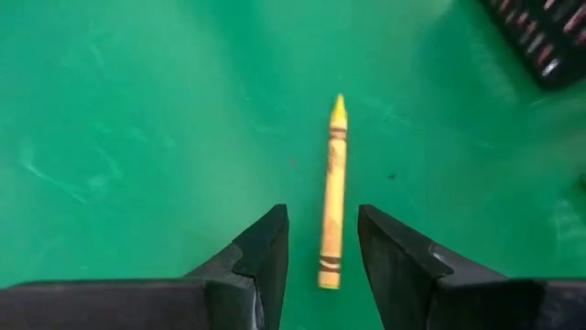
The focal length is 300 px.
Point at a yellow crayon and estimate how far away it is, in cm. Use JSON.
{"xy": [330, 253], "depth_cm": 13.5}
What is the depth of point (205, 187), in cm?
15.0
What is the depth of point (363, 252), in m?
0.097
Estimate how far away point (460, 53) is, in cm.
16.7
